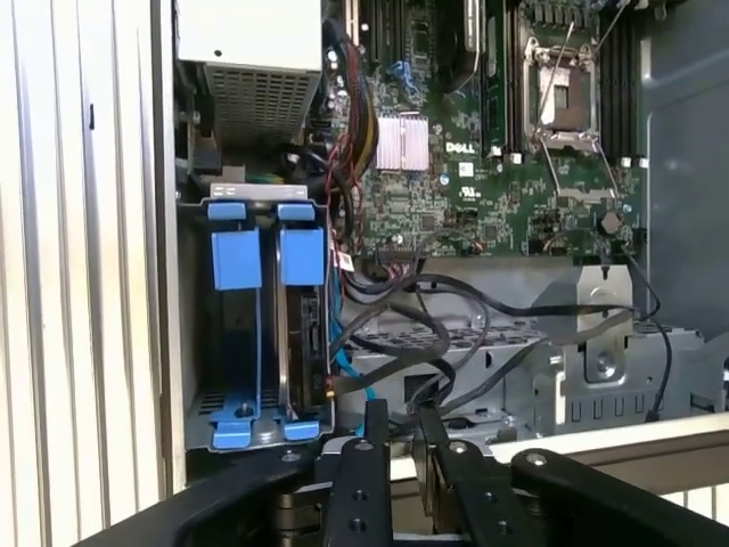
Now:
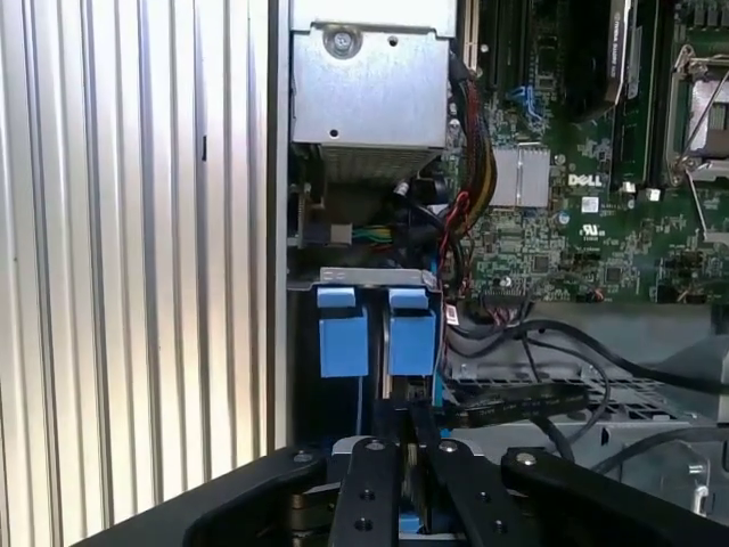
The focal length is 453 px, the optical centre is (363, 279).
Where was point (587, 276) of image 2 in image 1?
[468, 233]
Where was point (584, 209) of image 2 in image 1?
[462, 173]
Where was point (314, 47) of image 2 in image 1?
out of view
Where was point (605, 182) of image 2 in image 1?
[477, 150]
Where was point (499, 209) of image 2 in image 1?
[387, 171]
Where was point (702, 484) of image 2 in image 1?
[560, 371]
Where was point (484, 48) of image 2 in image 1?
[365, 27]
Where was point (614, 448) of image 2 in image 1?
[497, 366]
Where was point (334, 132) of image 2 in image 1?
[218, 53]
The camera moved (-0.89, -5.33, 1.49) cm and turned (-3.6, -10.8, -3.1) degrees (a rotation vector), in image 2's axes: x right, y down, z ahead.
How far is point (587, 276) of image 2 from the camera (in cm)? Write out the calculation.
In image 1: (468, 233)
Lens distortion: small
With the camera's turn undone = (468, 233) rotated by (3.6, 10.8, 3.1) degrees = (568, 209)
Shift in y = 209 - 276 = -67 px
Pixels from centre = 209 - 279 = -70 px
Depth = (focal length * move down - pixels from centre * move ahead) / shift = (453 * (-5.33) - (-70) * 1.49) / (-67) = (-2414.49 - (-104.3)) / (-67) = -2310.19 / (-67) = 34.5 cm
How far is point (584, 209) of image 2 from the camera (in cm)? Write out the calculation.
In image 1: (462, 173)
Lens distortion: small
With the camera's turn undone = (462, 173) rotated by (3.6, 10.8, 3.1) degrees = (566, 143)
Shift in y = 143 - 209 = -66 px
Pixels from centre = 143 - 279 = -136 px
Depth = (focal length * move down - pixels from centre * move ahead) / shift = (453 * (-5.33) - (-136) * 1.49) / (-66) = (-2414.49 - (-202.64)) / (-66) = -2211.85 / (-66) = 33.5 cm
